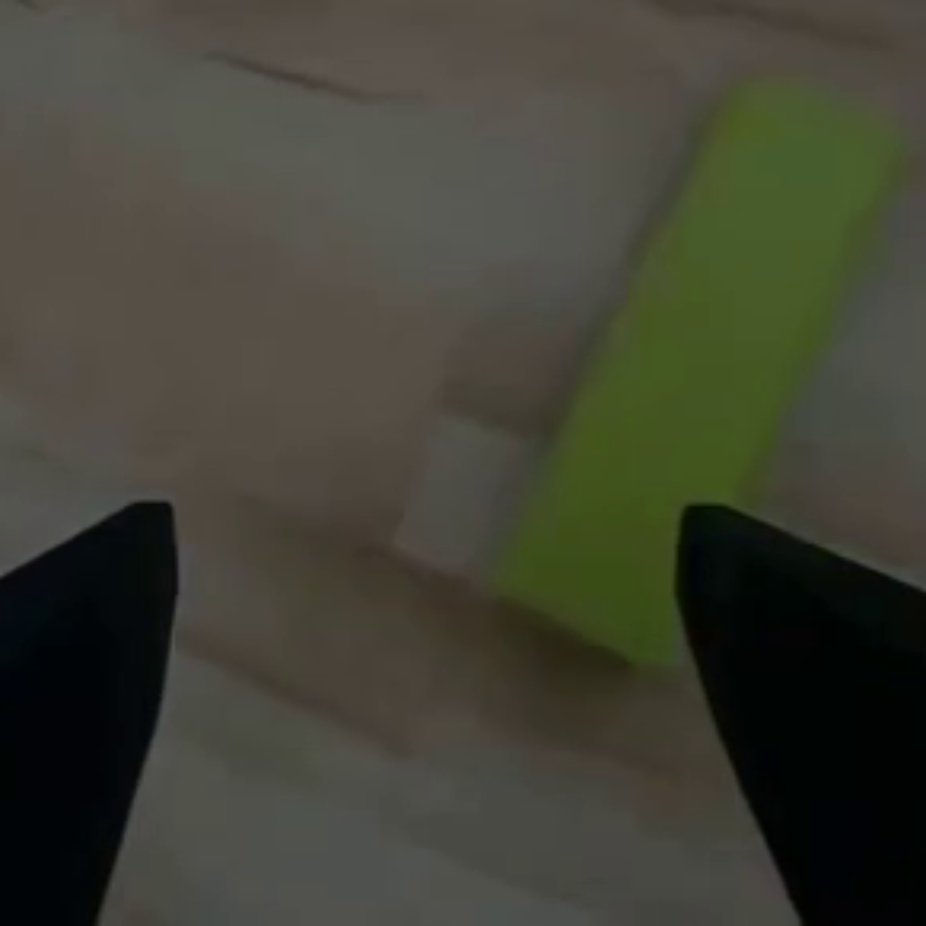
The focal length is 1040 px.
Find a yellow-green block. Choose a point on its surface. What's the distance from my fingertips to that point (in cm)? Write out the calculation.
Where the fingertips would meet: pixel (437, 534), depth ≈ 10.9 cm
Yellow-green block: pixel (701, 361), depth ≈ 13.1 cm
Ahead = object depth - fingertip depth = 13.1 - 10.9 = 2.2 cm
Right of the fingertips ≈ 3.6 cm
Down from the fingertips ≈ -1.8 cm
Straight-line distance = √(ahead² + right² + down²) = √(2.2² + 3.6² + (-1.8)²) = 4.6 cm
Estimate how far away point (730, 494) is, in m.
0.130
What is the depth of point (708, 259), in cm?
13.3
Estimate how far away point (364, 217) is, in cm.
15.5
